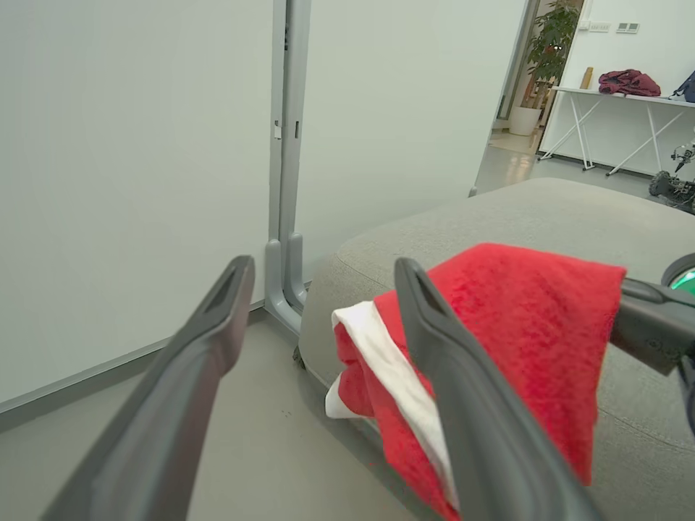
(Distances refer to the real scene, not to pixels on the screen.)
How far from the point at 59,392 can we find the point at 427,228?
0.757 m

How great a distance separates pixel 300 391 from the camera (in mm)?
727

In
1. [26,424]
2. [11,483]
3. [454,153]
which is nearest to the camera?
[11,483]

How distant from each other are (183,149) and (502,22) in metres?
1.152

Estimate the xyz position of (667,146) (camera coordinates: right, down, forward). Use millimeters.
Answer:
(2903, -1035, 3327)

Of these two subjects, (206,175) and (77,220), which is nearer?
(77,220)

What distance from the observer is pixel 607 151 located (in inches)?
146.05

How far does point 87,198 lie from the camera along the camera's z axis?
489mm

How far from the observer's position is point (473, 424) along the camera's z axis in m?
0.066

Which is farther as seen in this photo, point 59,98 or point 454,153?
point 454,153

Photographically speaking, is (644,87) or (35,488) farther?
(644,87)

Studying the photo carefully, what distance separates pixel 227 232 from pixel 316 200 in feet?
0.814

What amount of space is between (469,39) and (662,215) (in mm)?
709

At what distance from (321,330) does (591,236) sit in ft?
1.722

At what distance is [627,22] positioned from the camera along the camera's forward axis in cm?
323.9

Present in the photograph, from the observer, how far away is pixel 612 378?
381 millimetres

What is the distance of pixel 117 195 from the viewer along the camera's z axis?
0.519 metres

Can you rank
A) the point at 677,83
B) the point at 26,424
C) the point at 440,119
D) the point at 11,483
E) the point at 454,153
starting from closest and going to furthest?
1. the point at 11,483
2. the point at 26,424
3. the point at 440,119
4. the point at 454,153
5. the point at 677,83

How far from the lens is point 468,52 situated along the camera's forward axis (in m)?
1.088

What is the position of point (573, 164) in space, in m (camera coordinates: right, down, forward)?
(2.416, -1.031, 3.941)

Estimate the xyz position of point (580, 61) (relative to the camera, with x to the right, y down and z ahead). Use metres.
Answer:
(2.323, -1.986, 3.603)

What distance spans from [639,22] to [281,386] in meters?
4.384

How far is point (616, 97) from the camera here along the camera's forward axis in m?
3.442
